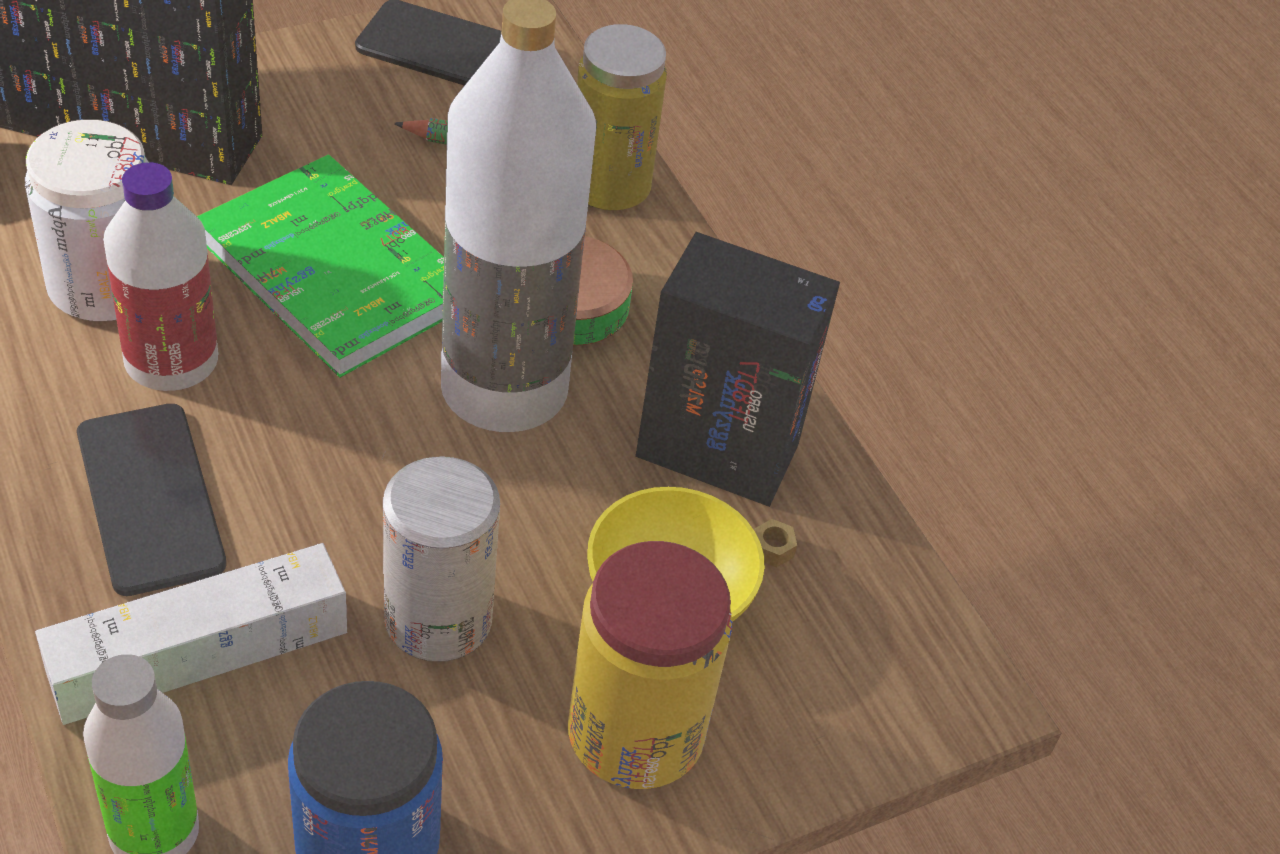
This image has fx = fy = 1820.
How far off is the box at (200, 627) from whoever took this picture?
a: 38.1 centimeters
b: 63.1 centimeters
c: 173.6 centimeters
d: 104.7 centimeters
d
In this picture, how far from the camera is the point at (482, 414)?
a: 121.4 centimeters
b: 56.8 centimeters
a
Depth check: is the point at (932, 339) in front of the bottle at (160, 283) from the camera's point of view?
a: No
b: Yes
a
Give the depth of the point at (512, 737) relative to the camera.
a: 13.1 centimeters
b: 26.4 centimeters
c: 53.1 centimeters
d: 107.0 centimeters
d
